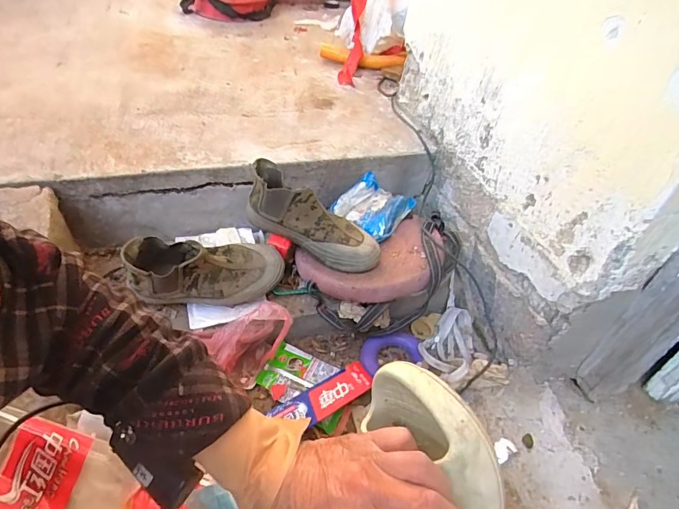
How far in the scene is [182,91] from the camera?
2.980 ft

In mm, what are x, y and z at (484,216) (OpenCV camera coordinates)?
(234, -61, 733)

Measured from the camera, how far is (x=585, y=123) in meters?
0.532

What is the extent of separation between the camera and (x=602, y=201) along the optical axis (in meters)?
0.527

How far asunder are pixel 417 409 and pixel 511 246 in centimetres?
42.0

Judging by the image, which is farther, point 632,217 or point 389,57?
point 389,57

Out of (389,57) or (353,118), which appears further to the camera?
(389,57)

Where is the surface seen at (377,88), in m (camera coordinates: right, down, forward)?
(0.085, -0.386, 1.037)

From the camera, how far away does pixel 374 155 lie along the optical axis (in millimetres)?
810

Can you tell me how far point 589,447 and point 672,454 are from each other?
0.344 ft

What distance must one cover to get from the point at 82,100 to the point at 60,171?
10.57 inches

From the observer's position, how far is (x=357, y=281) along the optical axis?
0.676 m

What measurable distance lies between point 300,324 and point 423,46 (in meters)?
0.556

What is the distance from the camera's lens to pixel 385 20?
1.058m

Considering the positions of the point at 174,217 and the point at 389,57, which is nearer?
the point at 174,217

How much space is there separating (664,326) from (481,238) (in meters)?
0.275

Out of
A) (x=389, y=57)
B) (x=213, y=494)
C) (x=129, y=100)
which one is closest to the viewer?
(x=213, y=494)

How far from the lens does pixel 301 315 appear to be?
71.8 cm

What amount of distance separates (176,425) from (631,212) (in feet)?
1.622

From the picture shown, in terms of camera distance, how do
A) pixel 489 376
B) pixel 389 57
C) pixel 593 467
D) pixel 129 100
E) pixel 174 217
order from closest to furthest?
pixel 593 467 → pixel 489 376 → pixel 174 217 → pixel 129 100 → pixel 389 57

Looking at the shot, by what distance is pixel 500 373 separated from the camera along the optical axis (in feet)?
2.236

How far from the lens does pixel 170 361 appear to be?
0.276 m

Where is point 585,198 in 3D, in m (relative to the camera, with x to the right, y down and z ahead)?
(0.291, -0.066, 0.547)
